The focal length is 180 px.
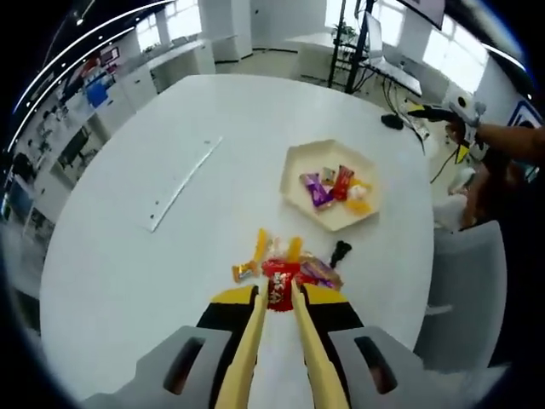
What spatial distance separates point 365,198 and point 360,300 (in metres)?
0.191

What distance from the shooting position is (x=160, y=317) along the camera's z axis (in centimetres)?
22.6

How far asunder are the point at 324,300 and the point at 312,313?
0.045ft

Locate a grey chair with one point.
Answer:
(463, 281)

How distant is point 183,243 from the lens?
11.68 inches

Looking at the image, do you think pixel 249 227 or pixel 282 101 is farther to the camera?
pixel 282 101

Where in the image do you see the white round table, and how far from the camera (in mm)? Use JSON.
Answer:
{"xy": [169, 281], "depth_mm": 261}

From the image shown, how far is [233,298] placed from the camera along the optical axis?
0.085 m

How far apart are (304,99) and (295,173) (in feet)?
1.149

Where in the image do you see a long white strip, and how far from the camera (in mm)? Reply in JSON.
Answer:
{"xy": [183, 183], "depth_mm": 360}

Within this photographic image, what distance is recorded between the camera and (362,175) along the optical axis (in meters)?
0.365

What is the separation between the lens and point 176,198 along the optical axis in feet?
1.127

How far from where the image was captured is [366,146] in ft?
1.391

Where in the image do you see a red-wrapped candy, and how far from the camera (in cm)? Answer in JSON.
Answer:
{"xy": [279, 286], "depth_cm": 12.3}

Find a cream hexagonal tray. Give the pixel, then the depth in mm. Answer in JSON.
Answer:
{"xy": [295, 161], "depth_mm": 375}

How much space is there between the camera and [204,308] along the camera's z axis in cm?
24.4

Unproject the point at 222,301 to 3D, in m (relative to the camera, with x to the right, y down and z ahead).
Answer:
(-0.029, 0.049, 0.082)

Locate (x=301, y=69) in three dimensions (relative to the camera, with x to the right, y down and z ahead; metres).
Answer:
(0.326, -2.012, 2.047)

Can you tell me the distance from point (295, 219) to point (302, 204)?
32 mm

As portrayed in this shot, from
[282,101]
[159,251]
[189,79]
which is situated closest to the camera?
[159,251]

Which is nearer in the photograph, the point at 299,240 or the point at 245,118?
the point at 299,240

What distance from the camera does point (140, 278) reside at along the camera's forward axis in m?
0.257
